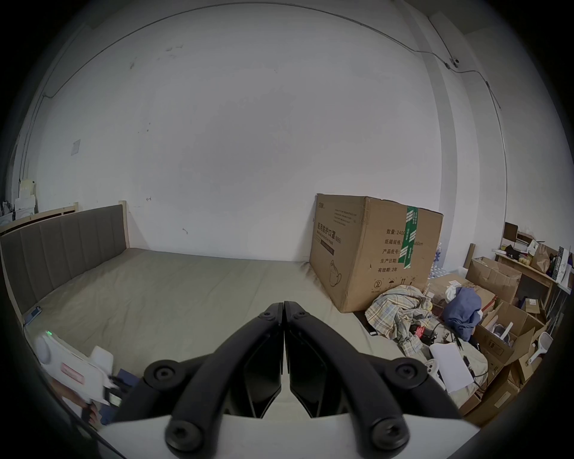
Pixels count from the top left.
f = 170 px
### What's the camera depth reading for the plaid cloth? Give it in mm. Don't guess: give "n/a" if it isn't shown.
517

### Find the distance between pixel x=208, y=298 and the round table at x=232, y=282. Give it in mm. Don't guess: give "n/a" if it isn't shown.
n/a

